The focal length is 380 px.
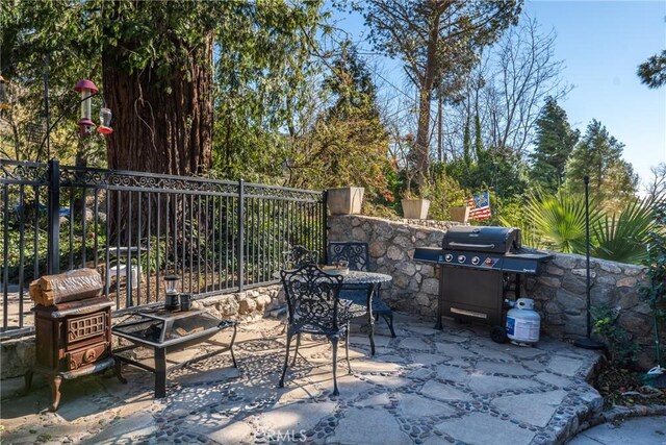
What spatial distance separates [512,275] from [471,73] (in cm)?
1061

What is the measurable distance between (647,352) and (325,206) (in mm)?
3861

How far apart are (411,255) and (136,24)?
409 centimetres

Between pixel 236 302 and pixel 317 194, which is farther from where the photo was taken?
pixel 317 194

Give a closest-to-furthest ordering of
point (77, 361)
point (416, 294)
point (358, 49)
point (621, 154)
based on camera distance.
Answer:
1. point (77, 361)
2. point (416, 294)
3. point (358, 49)
4. point (621, 154)

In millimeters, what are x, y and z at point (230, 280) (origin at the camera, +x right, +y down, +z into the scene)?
(-1193, 678, 4402)

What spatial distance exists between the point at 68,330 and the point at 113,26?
10.7ft

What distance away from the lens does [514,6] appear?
32.5 feet

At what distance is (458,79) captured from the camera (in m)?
11.9

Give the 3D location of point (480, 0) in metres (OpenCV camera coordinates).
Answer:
(3.88, -5.85, 9.98)

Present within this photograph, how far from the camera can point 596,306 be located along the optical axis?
3.66 meters

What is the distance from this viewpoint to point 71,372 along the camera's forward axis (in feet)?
7.77

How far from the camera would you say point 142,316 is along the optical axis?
9.48 feet

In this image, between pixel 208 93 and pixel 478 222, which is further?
pixel 478 222

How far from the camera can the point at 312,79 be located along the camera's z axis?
6852 mm

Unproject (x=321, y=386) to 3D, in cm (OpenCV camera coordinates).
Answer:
(-9, 117, 270)

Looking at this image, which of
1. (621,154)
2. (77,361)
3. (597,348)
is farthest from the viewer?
(621,154)

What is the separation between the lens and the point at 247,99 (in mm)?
5266

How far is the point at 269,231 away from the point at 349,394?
2.67 metres

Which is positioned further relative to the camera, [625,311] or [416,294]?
[416,294]

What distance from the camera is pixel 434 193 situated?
859 centimetres

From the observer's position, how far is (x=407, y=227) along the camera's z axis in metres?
4.99

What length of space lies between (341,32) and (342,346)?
644cm
